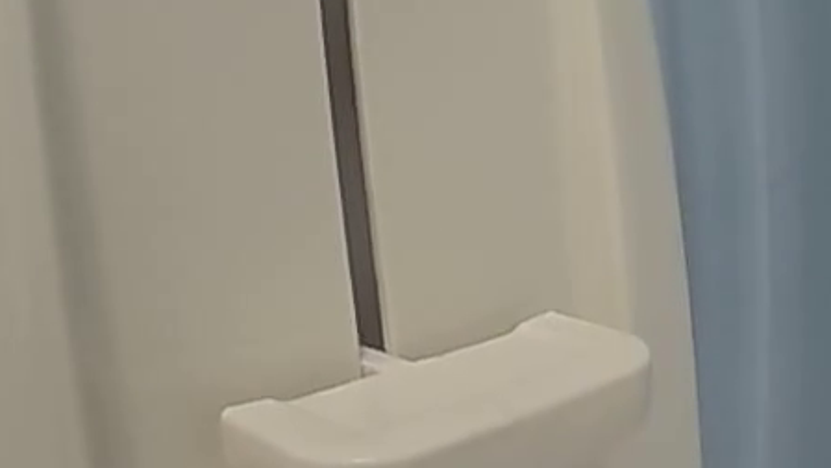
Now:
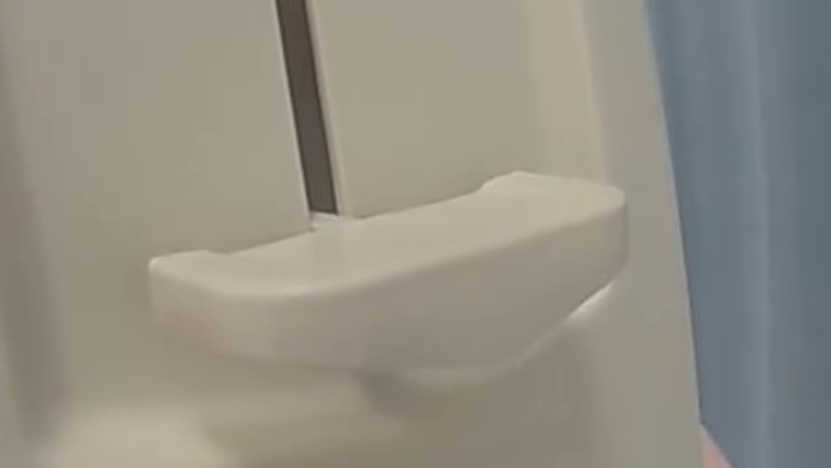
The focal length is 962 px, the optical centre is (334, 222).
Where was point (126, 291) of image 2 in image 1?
[199, 432]
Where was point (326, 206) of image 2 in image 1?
[375, 342]
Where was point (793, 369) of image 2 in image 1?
[790, 423]
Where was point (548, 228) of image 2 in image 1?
[581, 390]
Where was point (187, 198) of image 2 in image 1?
[256, 354]
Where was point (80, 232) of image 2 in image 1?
[161, 385]
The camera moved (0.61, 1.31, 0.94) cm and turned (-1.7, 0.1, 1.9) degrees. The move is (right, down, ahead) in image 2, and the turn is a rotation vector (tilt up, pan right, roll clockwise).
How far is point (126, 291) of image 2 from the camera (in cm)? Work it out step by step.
In image 1: (199, 432)
Lens distortion: small
With the camera's turn undone = (199, 432) rotated by (1.7, -0.1, -1.9) degrees = (205, 407)
Parallax in y = 407 - 291 = 116 px
Pixels from centre = 407 - 222 = 185 px
Depth = (focal length * move down - pixels from centre * move ahead) / parallax = (962 * 1.31 - 185 * 0.94) / 116 = (1260.22 - 173.9) / 116 = 1086.32 / 116 = 9.4 cm
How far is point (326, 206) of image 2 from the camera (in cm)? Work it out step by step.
In image 1: (375, 342)
Lens distortion: small
With the camera's turn undone = (375, 342) rotated by (1.7, -0.1, -1.9) degrees = (377, 312)
Parallax in y = 312 - 206 = 106 px
Pixels from centre = 312 - 222 = 90 px
Depth = (focal length * move down - pixels from centre * move ahead) / parallax = (962 * 1.31 - 90 * 0.94) / 106 = (1260.22 - 84.6) / 106 = 1175.62 / 106 = 11.1 cm
